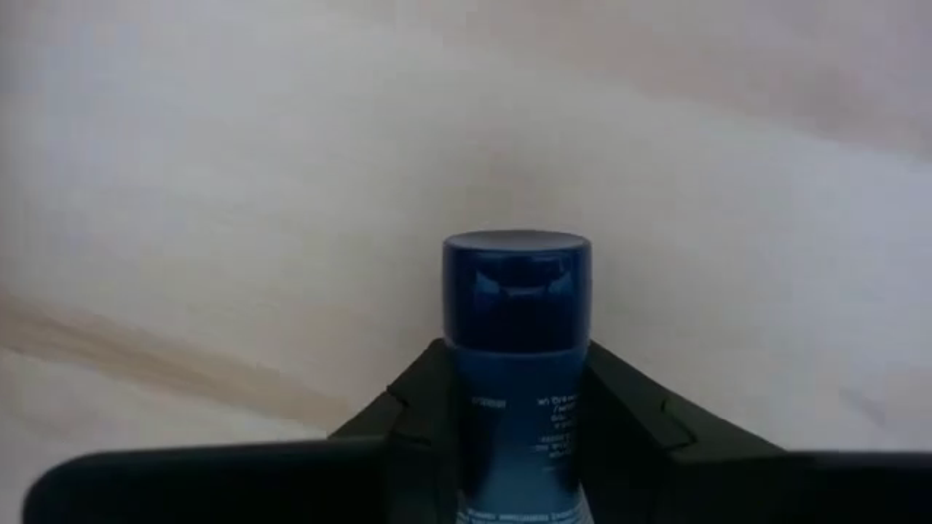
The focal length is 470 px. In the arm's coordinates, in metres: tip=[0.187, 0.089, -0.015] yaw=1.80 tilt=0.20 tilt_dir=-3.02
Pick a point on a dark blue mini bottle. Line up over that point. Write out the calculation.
Dark blue mini bottle: at (519, 315)
Where the gripper would land: (513, 348)
Error right in the image ~ -0.002 m
Error up in the image ~ 0.015 m
Image right, in the arm's axes = (cos(yaw), sin(yaw)) = (cos(1.80), sin(1.80)) = (-0.227, 0.974)
Image up, in the arm's axes = (-sin(yaw), cos(yaw)) = (-0.974, -0.227)
Move = error right * image right + error up * image up = -0.002 * (-0.227, 0.974) + 0.015 * (-0.974, -0.227) = (-0.014, -0.005) m
Target = tip + move = (0.187, 0.089) + (-0.014, -0.005) = (0.173, 0.084) m
Length of the move = sqrt((-0.014)**2 + (-0.005)**2) = 0.015 m
Lined up before the move (within 0.02 m)? 0.015 < 0.02, so yes
